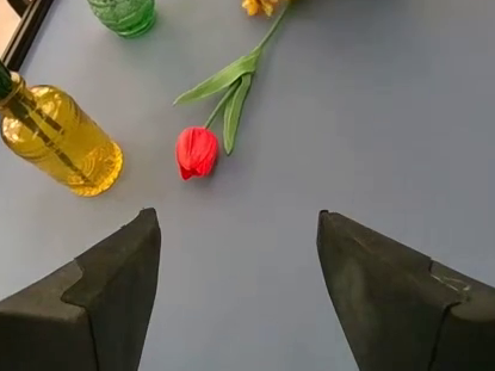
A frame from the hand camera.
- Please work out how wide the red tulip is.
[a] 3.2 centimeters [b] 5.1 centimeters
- [a] 3.2 centimeters
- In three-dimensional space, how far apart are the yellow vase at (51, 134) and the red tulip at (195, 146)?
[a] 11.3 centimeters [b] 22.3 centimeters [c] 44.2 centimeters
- [a] 11.3 centimeters
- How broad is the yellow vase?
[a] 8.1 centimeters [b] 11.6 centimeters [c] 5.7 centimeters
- [c] 5.7 centimeters
